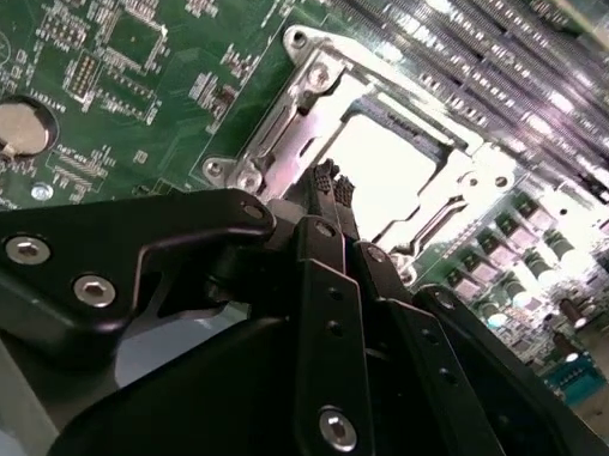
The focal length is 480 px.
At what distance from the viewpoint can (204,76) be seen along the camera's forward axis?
0.526 feet

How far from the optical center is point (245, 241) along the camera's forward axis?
106mm

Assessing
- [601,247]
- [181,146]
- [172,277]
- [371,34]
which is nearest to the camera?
[172,277]

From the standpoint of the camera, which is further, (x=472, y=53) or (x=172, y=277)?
(x=472, y=53)

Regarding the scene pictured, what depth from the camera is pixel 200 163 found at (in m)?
0.18

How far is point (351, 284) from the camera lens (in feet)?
0.33

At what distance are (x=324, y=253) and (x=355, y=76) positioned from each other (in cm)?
7.4

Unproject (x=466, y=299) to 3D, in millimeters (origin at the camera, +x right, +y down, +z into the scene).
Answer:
(72, 32, 216)

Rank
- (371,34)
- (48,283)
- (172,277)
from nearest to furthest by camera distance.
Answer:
(48,283) < (172,277) < (371,34)

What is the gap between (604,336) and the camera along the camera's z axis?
0.22 metres

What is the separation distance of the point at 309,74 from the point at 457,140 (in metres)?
0.06

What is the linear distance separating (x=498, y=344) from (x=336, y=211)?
55 mm

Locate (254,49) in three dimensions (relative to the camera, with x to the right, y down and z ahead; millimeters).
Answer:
(-17, -59, 156)

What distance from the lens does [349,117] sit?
0.535 ft

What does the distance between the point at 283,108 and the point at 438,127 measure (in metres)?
0.06

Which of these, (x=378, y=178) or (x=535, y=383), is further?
(x=378, y=178)

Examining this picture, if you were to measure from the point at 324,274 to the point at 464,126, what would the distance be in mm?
102

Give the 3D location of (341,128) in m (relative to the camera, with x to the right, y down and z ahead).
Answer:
(0.013, -0.035, 0.165)

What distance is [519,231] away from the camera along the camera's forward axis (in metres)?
0.19

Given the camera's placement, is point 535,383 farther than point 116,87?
No

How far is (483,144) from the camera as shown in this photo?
176mm

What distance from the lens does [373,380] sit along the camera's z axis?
0.09 meters

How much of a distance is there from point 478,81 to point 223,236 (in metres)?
0.11
